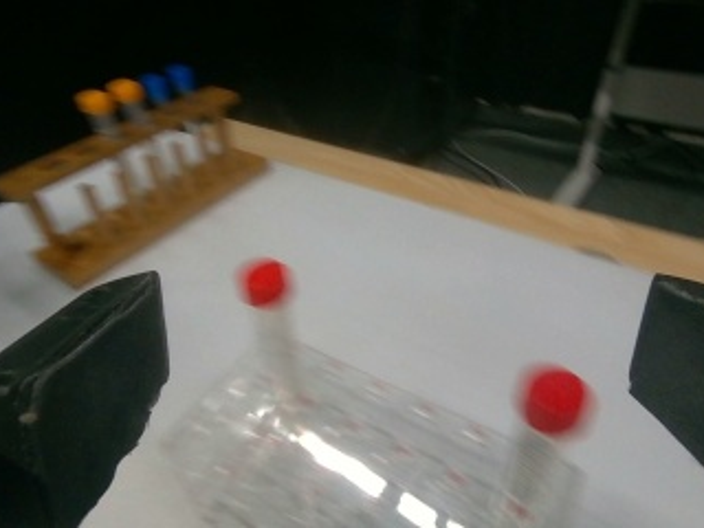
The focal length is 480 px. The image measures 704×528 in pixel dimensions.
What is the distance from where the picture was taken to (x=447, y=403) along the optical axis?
29.3 centimetres

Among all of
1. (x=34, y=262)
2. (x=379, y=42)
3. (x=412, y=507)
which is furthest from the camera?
(x=379, y=42)

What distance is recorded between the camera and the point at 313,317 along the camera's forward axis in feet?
1.171

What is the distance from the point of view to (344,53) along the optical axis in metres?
1.561

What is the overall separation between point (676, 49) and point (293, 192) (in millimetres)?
1690

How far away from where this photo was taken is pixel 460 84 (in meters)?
1.698

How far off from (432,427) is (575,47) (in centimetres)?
210.1

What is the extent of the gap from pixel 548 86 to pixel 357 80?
3.057 ft

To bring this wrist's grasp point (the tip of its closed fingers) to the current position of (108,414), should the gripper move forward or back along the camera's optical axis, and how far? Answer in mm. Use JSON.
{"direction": "back", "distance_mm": 44}

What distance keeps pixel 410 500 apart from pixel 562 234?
1.131 ft

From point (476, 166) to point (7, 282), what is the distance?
5.369ft

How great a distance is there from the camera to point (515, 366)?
31.3cm

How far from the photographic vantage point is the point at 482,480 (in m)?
0.185

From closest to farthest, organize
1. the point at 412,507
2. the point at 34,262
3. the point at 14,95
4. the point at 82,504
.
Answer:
the point at 82,504, the point at 412,507, the point at 34,262, the point at 14,95

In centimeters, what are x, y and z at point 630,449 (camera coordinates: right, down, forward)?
(15.4, 10.3, 26.4)

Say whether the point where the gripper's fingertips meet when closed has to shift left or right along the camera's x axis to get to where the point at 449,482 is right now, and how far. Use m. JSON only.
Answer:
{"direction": "right", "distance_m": 0.030}

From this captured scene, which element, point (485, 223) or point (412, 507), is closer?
point (412, 507)

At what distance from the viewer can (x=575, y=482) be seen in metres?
0.181

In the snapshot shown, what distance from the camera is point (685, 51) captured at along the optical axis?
5.146 ft

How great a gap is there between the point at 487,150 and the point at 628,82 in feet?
1.780

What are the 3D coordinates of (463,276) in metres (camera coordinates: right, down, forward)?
(0.089, 0.010, 0.385)

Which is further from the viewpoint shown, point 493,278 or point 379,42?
point 379,42

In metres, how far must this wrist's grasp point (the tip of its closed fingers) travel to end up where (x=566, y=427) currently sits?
0.078

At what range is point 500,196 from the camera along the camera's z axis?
0.509 metres

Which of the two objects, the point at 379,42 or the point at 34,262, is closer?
the point at 34,262

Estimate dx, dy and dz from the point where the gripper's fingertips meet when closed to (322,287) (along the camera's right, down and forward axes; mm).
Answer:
(-32, 12, 270)

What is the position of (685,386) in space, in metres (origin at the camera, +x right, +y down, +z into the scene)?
(0.053, 0.019, 0.076)
